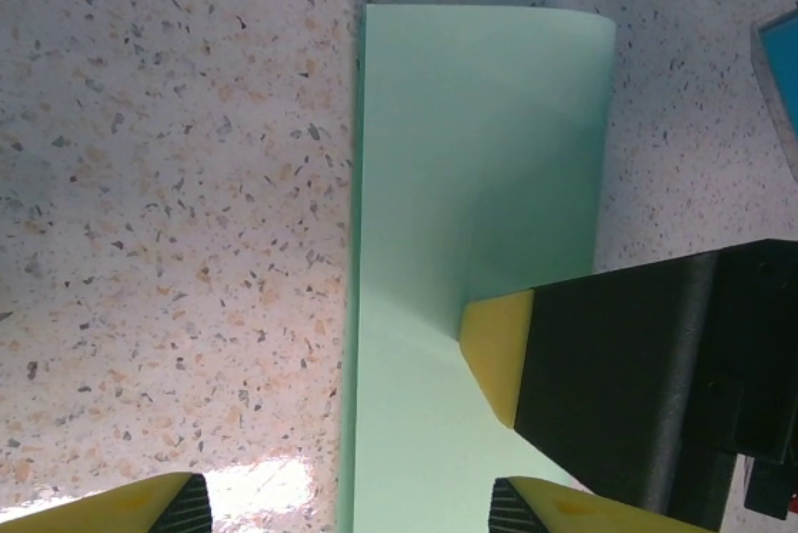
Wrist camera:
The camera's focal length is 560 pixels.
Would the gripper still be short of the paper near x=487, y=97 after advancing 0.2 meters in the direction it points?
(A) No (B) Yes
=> A
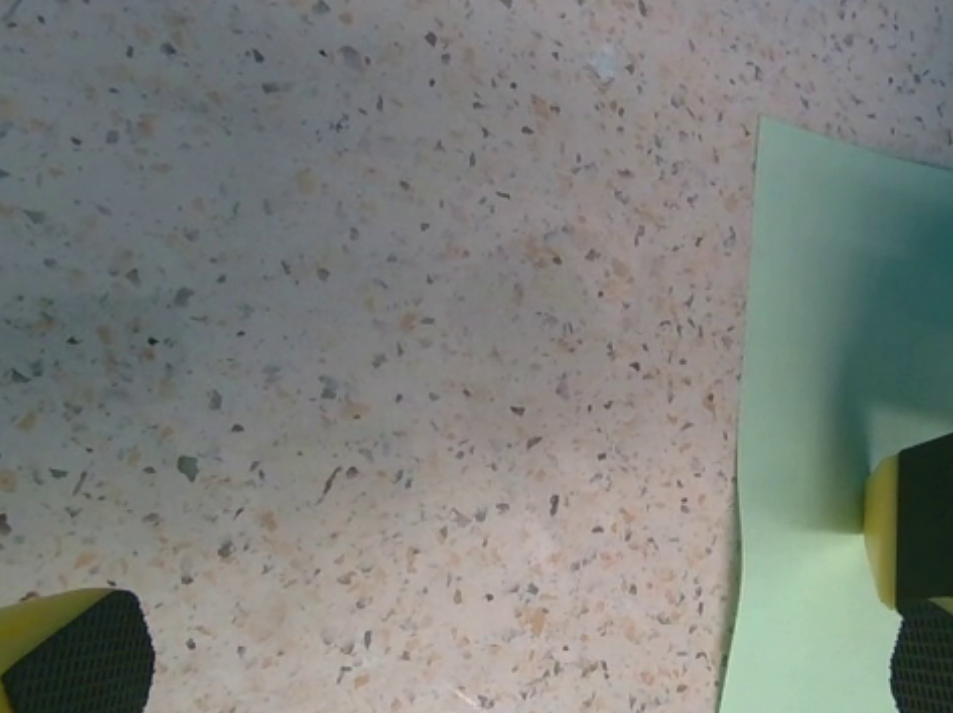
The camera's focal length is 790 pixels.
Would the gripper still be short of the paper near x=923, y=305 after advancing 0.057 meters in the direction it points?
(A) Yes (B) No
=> A
